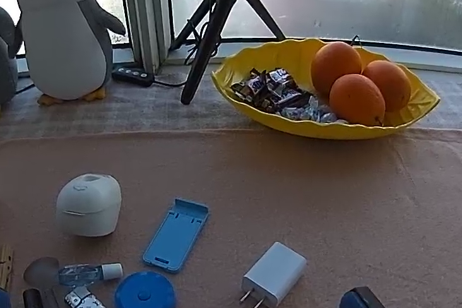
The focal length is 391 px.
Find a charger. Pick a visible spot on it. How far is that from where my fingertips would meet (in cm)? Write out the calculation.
Where the fingertips would meet: pixel (177, 283), depth ≈ 12.9 cm
Charger: pixel (273, 274), depth ≈ 30.1 cm
Ahead = object depth - fingertip depth = 30.1 - 12.9 = 17.2 cm
Right of the fingertips ≈ 7.9 cm
Down from the fingertips ≈ 4.3 cm
Straight-line distance = √(ahead² + right² + down²) = √(17.2² + 7.9² + 4.3²) = 19.4 cm
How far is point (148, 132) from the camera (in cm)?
48.3
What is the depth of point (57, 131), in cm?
50.7
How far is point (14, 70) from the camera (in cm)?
55.3
